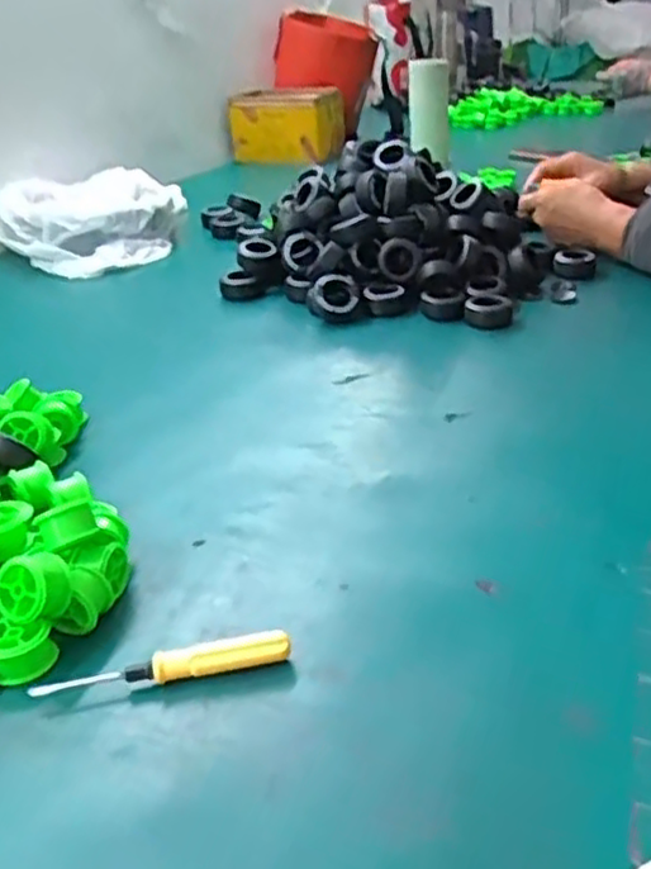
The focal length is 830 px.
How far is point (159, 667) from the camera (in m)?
0.413
